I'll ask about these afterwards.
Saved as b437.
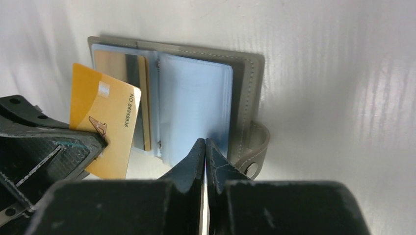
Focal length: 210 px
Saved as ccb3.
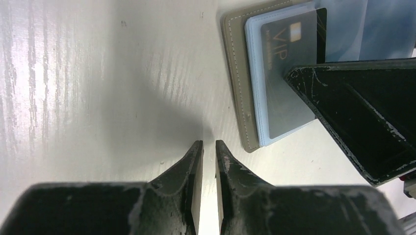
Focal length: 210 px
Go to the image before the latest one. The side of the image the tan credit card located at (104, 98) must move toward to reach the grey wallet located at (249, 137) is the right.
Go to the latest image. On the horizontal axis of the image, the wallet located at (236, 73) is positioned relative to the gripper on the right.
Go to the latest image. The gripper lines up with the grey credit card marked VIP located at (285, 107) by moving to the right.
